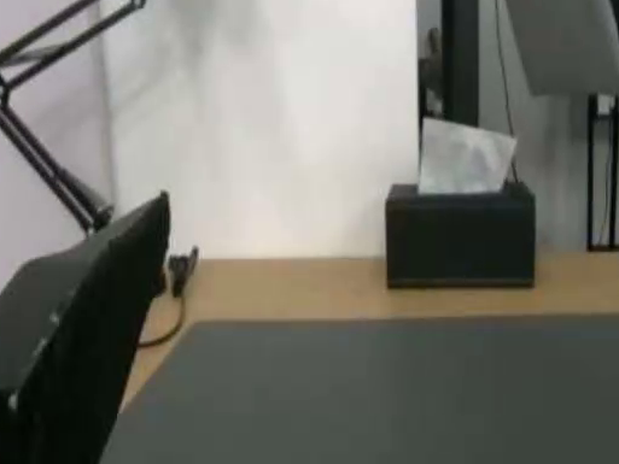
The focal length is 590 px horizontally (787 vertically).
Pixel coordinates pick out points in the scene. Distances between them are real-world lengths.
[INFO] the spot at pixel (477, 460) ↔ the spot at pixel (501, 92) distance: 2.760 m.
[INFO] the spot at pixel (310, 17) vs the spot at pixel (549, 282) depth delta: 0.151 m.
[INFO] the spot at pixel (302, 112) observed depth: 0.969 m.
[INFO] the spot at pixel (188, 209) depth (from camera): 1.029 m.
